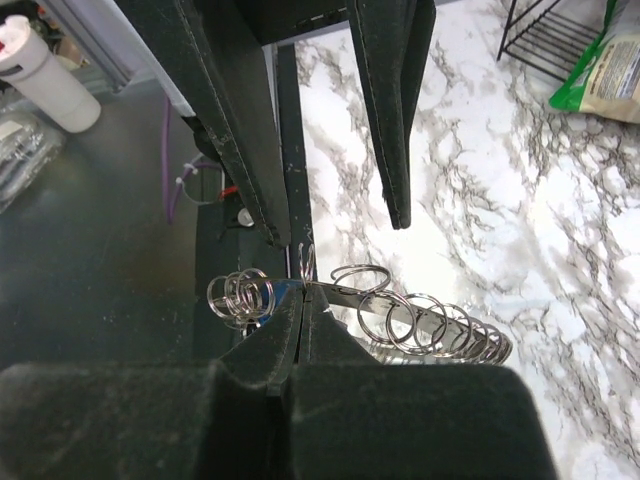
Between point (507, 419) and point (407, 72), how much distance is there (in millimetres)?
112

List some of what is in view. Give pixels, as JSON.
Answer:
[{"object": "keyring", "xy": [430, 322]}]

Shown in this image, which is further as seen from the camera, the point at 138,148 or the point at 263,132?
the point at 138,148

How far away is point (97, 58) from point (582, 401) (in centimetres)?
85.6

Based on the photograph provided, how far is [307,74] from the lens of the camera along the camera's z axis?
64.4cm

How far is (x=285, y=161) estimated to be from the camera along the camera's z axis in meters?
0.578

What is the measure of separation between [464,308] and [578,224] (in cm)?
16.7

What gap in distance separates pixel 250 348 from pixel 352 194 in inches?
17.78

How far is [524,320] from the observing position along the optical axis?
41.6 centimetres

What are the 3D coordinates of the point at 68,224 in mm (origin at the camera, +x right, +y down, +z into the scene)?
(-397, -28, 607)

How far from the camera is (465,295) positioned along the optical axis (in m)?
0.440

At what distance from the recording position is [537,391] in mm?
385

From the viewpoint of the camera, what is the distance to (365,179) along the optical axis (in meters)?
0.533

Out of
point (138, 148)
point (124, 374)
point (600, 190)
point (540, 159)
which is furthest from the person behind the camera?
point (138, 148)

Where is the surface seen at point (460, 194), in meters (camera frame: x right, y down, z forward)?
(0.174, -0.060, 0.494)

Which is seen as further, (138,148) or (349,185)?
(138,148)

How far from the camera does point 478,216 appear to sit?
477mm

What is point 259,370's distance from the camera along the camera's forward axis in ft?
0.238
